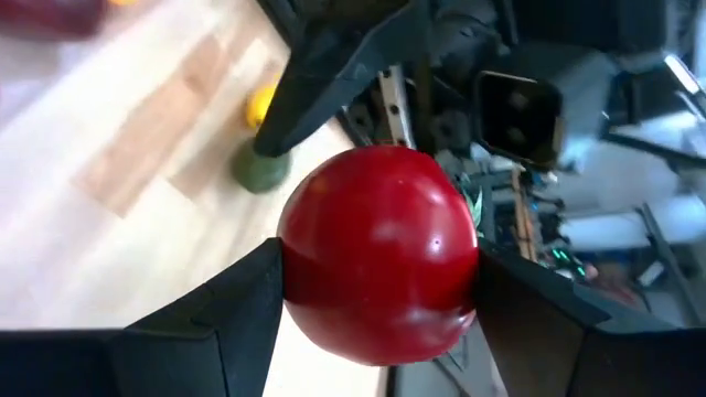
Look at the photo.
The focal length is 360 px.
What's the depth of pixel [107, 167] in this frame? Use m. 0.259
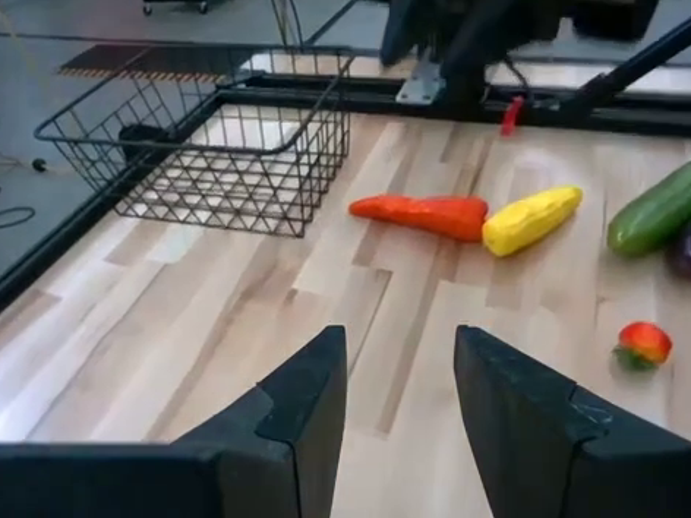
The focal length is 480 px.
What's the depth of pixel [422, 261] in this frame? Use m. 0.450
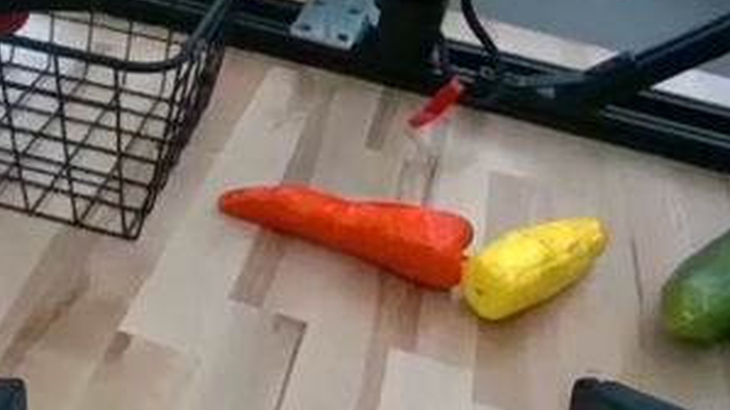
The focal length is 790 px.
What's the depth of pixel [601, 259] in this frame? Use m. 0.515
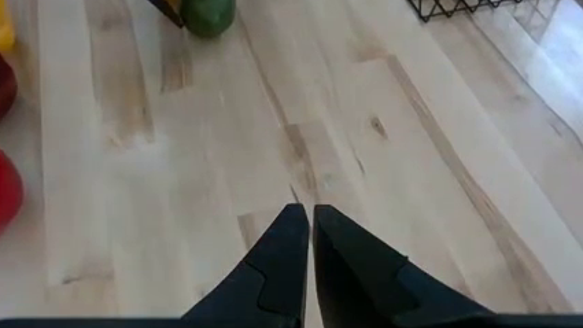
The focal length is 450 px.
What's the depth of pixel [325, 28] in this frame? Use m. 0.418
